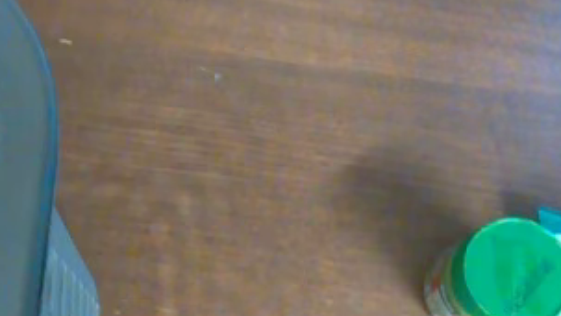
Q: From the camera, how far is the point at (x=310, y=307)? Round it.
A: ~0.43 m
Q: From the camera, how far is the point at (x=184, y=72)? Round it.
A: ~0.49 m
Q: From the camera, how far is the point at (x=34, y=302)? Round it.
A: ~0.15 m
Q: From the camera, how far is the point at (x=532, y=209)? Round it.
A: ~0.46 m
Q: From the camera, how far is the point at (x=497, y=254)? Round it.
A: ~0.36 m
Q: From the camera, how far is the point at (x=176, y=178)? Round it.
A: ~0.45 m
